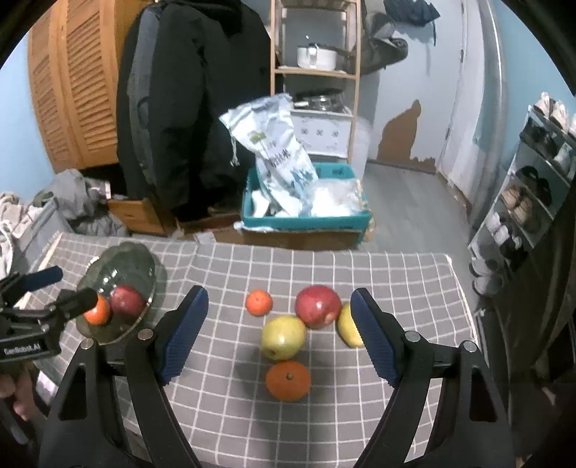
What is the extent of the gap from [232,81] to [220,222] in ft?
1.833

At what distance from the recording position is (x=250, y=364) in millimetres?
310

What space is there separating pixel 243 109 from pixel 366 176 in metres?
1.180

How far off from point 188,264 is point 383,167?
1633mm

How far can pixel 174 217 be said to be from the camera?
1.009m

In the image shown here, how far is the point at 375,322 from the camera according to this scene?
80mm

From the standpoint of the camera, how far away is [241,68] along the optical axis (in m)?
0.549

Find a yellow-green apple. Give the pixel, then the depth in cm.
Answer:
(283, 336), 28.7 cm

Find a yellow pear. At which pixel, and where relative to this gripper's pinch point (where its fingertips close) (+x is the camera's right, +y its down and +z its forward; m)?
(347,326), offset (0.106, 0.109, 0.183)

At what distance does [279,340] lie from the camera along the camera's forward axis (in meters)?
0.284

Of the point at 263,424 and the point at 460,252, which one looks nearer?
the point at 263,424

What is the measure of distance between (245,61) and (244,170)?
0.385 m

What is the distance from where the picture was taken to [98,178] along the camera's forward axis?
85.9cm

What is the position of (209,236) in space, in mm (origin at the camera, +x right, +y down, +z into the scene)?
(-263, 12, 818)

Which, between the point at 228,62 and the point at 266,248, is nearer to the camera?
the point at 266,248

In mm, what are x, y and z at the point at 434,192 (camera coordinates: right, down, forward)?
(1162, -306, 1338)

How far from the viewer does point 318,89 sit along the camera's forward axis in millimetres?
800

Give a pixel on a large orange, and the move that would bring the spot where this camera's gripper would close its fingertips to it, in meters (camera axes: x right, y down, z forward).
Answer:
(288, 381), offset (0.012, 0.161, 0.120)

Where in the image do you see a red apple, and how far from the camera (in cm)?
(317, 305), 32.1 cm

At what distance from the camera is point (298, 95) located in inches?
31.40

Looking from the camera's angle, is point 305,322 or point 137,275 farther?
point 137,275
